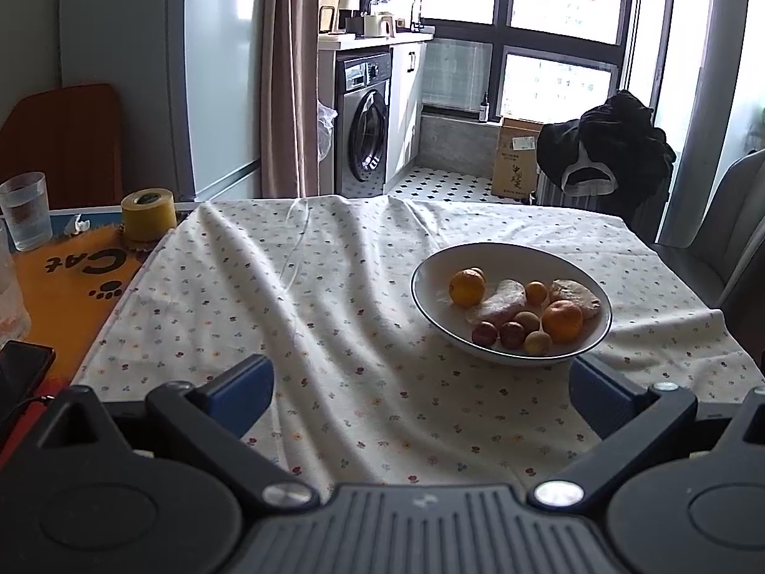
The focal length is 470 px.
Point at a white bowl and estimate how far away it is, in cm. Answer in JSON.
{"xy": [502, 261], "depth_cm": 54.1}
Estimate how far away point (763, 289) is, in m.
1.04
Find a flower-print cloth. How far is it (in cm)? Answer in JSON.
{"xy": [308, 280], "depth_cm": 51.6}
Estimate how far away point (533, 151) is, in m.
2.62
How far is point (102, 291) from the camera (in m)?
0.45
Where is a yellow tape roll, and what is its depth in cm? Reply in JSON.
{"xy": [148, 210], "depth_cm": 55.5}
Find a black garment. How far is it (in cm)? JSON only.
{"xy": [609, 153], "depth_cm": 133.3}
